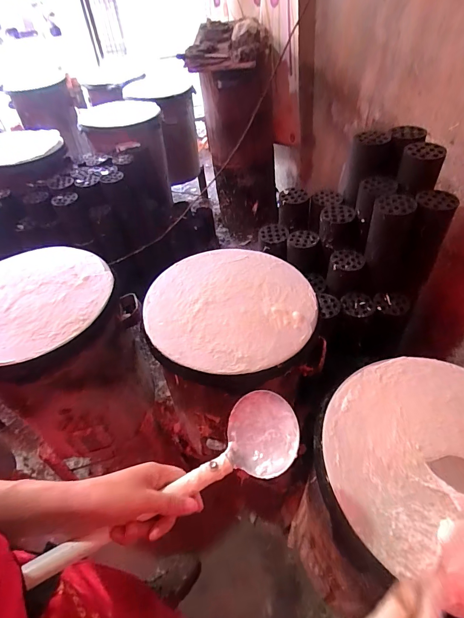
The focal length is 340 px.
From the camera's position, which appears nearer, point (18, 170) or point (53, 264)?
point (53, 264)

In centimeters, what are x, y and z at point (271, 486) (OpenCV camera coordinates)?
(11.5, 52.5, 100.6)

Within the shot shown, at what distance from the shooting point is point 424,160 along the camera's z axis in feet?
2.90

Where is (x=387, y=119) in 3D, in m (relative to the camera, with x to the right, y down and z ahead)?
(0.603, -0.737, 1.325)

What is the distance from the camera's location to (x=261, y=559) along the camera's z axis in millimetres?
1094

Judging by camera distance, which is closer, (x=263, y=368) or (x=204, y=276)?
(x=263, y=368)

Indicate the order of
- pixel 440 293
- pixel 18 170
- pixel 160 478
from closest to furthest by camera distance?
pixel 160 478 < pixel 440 293 < pixel 18 170

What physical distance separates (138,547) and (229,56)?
195.6 centimetres

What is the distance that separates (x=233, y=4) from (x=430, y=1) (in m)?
1.60

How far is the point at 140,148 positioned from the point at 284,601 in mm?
1858

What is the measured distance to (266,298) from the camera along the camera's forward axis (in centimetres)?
76.2

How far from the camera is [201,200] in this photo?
8.205ft

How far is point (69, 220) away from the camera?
1365mm

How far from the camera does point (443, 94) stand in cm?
103.9

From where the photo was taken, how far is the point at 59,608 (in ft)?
1.11

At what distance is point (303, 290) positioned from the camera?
78.2 centimetres

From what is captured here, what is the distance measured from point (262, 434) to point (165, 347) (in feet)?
1.03

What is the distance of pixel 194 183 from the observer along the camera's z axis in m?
2.61

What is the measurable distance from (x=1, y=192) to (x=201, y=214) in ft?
2.78

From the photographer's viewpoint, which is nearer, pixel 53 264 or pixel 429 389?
pixel 429 389

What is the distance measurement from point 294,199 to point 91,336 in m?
0.74

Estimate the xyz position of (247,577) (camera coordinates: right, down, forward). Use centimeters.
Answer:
(5.1, 86.0, 109.2)

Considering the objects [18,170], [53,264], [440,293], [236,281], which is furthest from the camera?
[18,170]
